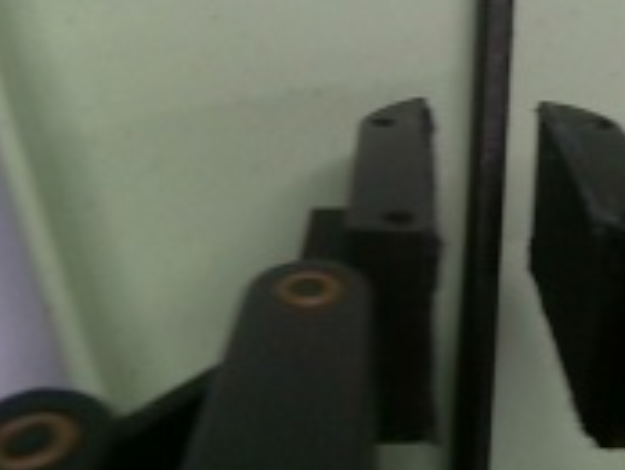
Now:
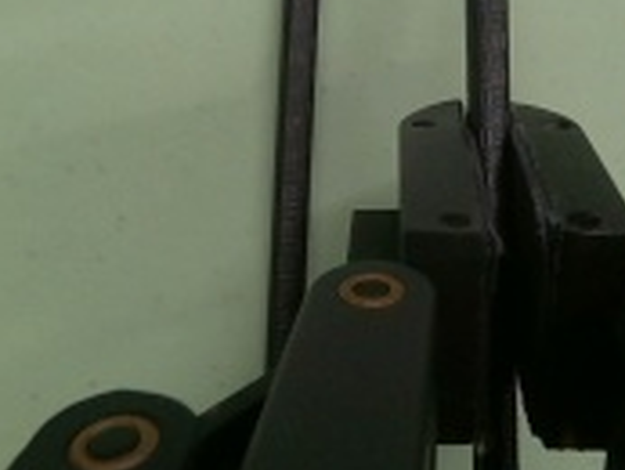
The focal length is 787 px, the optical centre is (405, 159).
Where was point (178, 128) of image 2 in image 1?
[387, 61]
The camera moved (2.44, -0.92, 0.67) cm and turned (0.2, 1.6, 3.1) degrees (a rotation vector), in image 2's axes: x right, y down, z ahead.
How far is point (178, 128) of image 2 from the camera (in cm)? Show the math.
In image 1: (387, 61)
Lens distortion: small
Without the rotation = (387, 61) rotated by (-0.2, -1.6, -3.1) degrees = (360, 65)
Parallax in x = 360 - 178 = 182 px
Pixels from centre = 360 - 405 = -45 px
Depth = (focal length * move right - pixels from centre * move ahead) / parallax = (787 * 2.44 - (-45) * 0.67) / 182 = (1920.28 - (-30.15)) / 182 = 1950.43 / 182 = 10.7 cm
